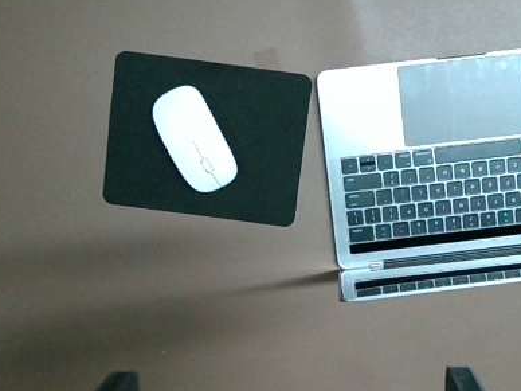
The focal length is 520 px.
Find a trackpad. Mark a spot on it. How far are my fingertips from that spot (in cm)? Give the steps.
Where the fingertips would meet: pixel (295, 381), depth ≈ 16.4 cm
Trackpad: pixel (465, 98), depth ≈ 54.5 cm
Forward = object depth − fingertip depth = 54.5 − 16.4 = 38.1 cm
Right of the fingertips ≈ 15.4 cm
Down from the fingertips ≈ -15.2 cm
Distance = √(forward² + right² + down²) = √(38.1² + 15.4² + (-15.2)²) = 43.8 cm
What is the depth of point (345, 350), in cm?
57.4
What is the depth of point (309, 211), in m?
0.558
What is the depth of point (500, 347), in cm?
57.5
